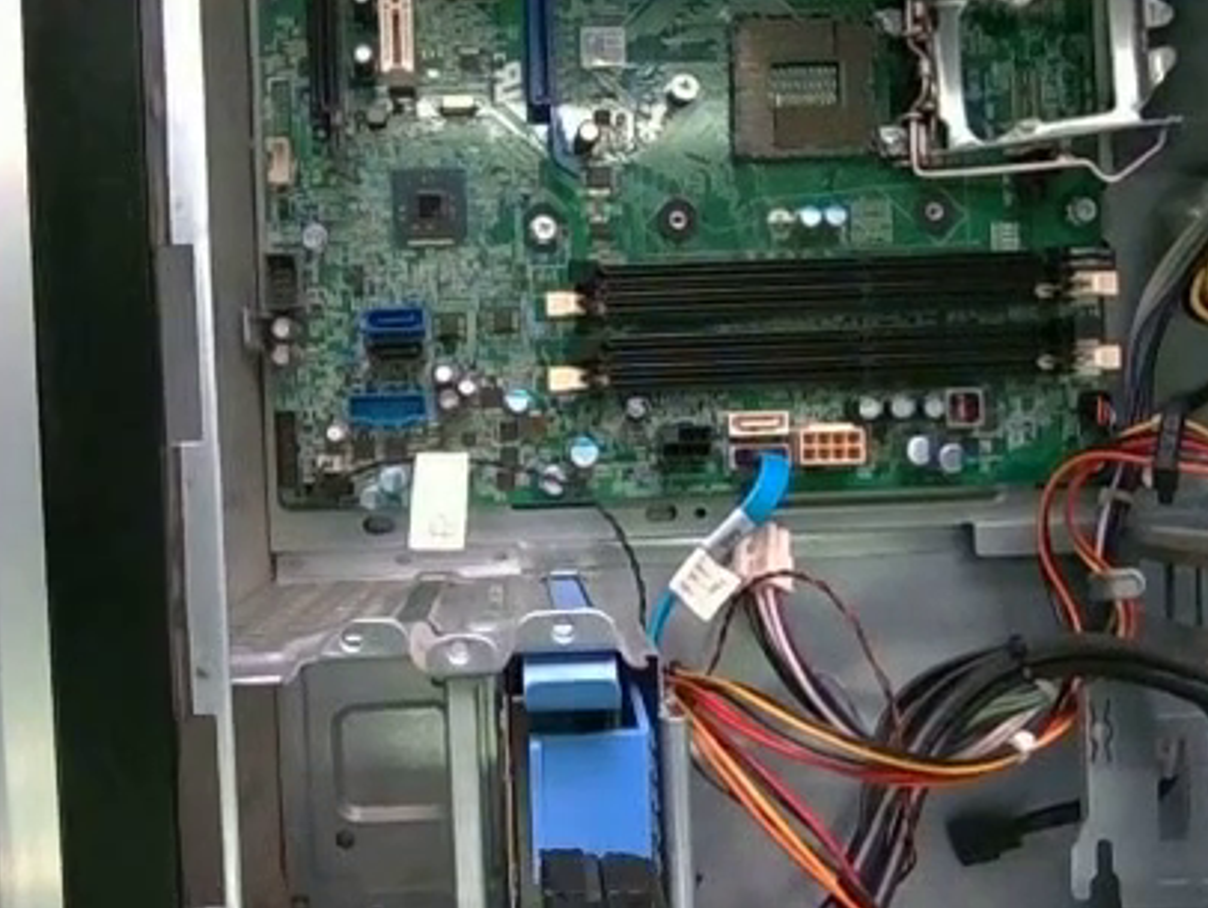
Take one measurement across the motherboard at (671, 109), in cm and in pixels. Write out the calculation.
Physical size ≈ 24.7 cm
Opposite edges: (259, 117), (1107, 101)
Size in the image = √((1107 − 259)² + (117 − 101)²) = 848 px
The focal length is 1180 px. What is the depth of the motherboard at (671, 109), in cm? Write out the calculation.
Distance from the camera = focal length × physical size / size in the image = 1180 × 24.7 / 848 = 34.4 cm
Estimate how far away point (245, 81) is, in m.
0.342
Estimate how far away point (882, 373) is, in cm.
34.1
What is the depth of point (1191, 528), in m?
0.305
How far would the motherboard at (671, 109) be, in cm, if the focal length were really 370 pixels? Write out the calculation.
Distance from the camera = focal length × physical size / size in the image = 370 × 24.7 / 848 = 10.8 cm
